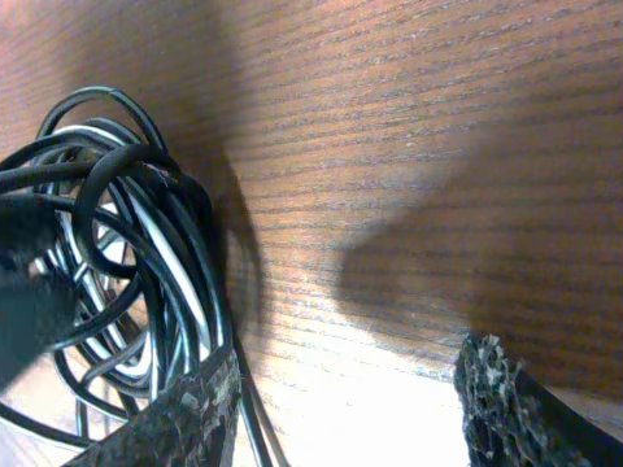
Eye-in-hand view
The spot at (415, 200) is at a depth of 9.7 centimeters.
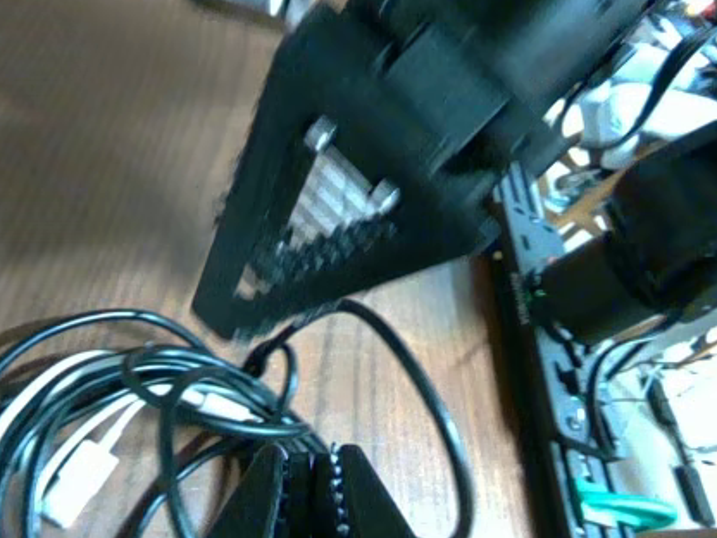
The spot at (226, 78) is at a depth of 36.7 centimeters.
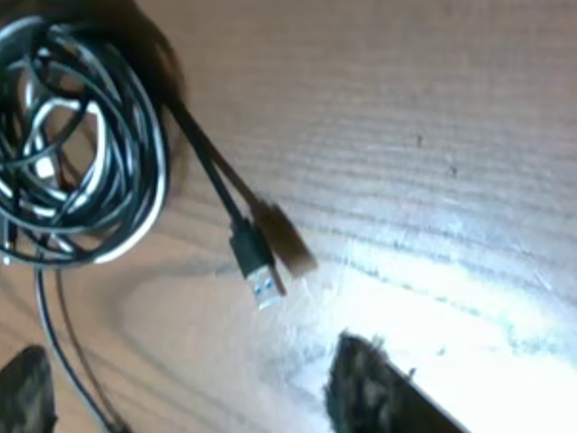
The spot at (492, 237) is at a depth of 21.6 centimeters.
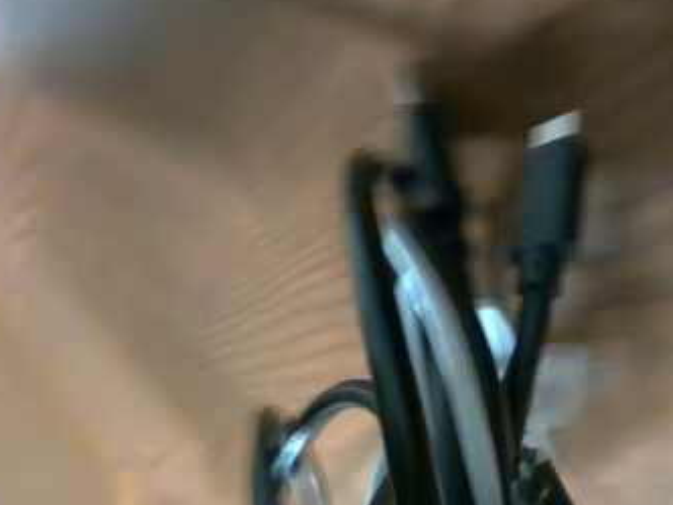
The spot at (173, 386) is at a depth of 42.6 centimeters.
